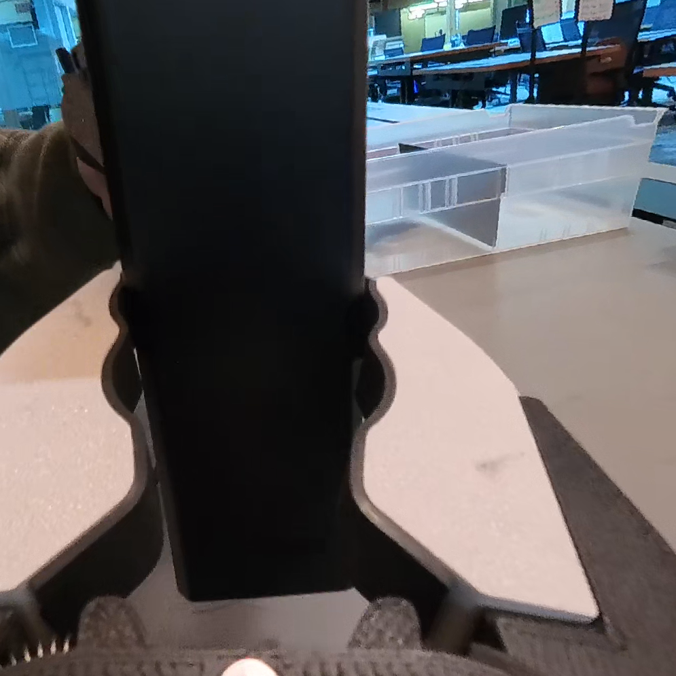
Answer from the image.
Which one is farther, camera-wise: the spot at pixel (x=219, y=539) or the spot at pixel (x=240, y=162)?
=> The spot at pixel (x=219, y=539)
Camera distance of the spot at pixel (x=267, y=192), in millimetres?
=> 101 mm
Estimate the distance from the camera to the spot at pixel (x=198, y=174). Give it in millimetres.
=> 97 mm
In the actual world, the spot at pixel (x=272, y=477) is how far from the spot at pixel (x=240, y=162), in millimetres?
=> 73 mm
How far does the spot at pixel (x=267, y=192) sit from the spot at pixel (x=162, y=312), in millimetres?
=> 33 mm
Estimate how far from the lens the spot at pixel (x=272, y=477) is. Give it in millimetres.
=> 131 mm
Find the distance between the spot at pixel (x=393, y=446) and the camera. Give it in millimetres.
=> 84 mm
